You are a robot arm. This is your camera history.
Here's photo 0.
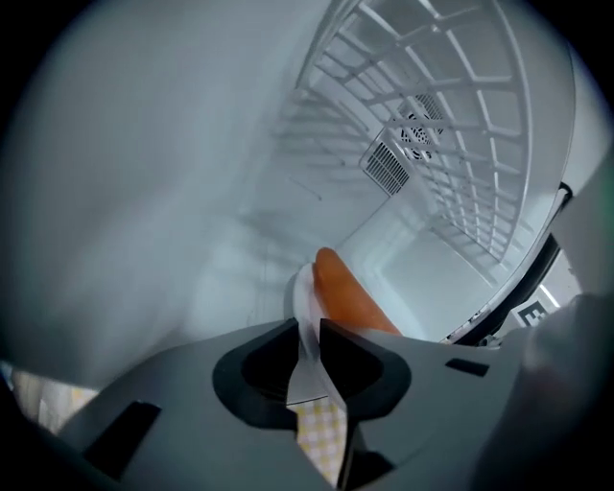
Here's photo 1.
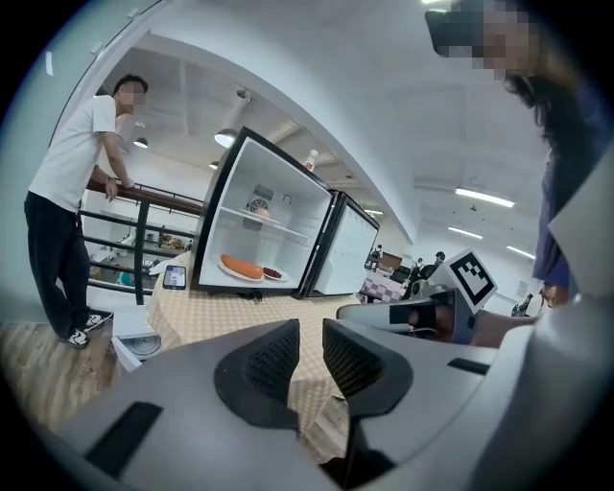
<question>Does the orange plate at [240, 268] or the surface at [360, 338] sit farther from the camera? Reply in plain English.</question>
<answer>The orange plate at [240, 268].</answer>
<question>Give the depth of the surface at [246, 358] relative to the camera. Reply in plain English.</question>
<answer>That's 5.9 cm.</answer>
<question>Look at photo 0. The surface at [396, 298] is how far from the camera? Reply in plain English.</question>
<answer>I'd estimate 28.3 cm.</answer>
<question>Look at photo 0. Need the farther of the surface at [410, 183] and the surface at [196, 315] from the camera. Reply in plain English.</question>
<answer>The surface at [410, 183].</answer>
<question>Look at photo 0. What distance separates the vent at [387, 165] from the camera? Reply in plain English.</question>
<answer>It's 19.8 cm away.</answer>
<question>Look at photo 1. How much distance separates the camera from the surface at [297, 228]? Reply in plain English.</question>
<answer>The surface at [297, 228] sits about 67.0 cm away.</answer>
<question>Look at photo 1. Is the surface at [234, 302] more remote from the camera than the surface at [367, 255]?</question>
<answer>no</answer>
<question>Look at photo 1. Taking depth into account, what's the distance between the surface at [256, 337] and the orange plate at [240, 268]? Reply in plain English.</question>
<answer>That's roughly 45.4 cm.</answer>
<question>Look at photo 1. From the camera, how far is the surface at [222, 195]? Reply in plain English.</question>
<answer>The surface at [222, 195] sits about 32.5 cm away.</answer>
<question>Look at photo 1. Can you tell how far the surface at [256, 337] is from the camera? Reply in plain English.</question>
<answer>Its depth is about 7.9 cm.</answer>
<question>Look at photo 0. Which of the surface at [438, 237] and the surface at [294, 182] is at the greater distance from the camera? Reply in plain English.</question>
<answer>Probably the surface at [438, 237].</answer>
